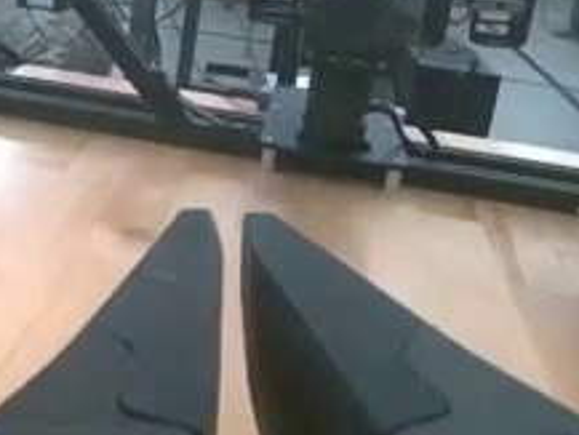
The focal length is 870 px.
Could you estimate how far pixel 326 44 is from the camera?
734mm

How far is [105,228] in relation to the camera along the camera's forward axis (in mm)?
596

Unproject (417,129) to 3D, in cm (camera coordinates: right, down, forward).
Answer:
(11.5, -8.4, 82.7)

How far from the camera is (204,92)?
36.58 inches

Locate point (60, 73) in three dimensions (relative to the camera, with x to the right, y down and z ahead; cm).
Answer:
(-23.3, -14.5, 84.3)

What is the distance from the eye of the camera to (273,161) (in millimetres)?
765

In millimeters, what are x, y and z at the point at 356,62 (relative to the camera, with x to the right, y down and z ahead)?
(54, -133, 743)

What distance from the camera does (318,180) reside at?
2.481 feet

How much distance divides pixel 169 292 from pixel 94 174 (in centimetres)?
61.9

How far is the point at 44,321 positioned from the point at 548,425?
436 mm

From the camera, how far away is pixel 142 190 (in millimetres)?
669

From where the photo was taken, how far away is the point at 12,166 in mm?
670

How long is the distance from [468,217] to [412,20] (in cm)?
22.1

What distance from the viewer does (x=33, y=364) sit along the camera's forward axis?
43.2cm

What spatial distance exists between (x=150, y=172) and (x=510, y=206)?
307mm

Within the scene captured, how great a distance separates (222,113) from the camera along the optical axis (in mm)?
807
